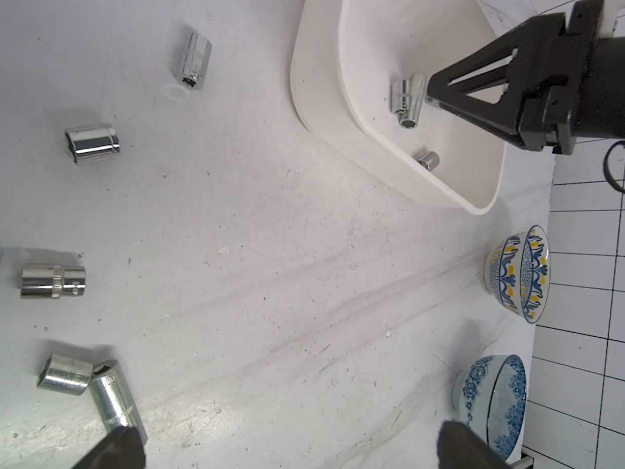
Say how far the point at (x=254, y=330) is from the point at (x=134, y=200). I need it in inches.
About 4.7 in.
which one closer to camera, the point at (x=33, y=57) or the point at (x=549, y=309)?
The point at (x=33, y=57) is the nearer one.
Which is nearer to us in this shot, the point at (x=546, y=375) or the point at (x=329, y=453)?
Looks like the point at (x=329, y=453).
How far do you reckon the point at (x=549, y=309) is from the point at (x=216, y=97)? I need it in inches.
29.3 in
How far off is the point at (x=329, y=453) from the point at (x=33, y=57)? I need it in inches.
About 13.6 in.
Is the point at (x=216, y=97) set back farther from the camera than the point at (x=134, y=200)?
Yes.
